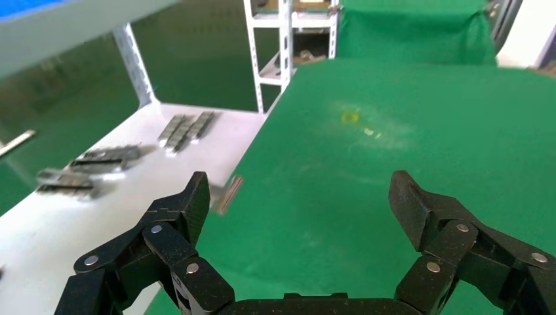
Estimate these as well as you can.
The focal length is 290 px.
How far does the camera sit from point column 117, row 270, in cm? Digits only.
9.4
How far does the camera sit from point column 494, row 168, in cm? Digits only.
42.4
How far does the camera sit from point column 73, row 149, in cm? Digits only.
199.3
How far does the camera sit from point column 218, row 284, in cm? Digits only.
8.2
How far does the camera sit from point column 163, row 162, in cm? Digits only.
65.3
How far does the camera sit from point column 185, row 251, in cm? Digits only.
9.6
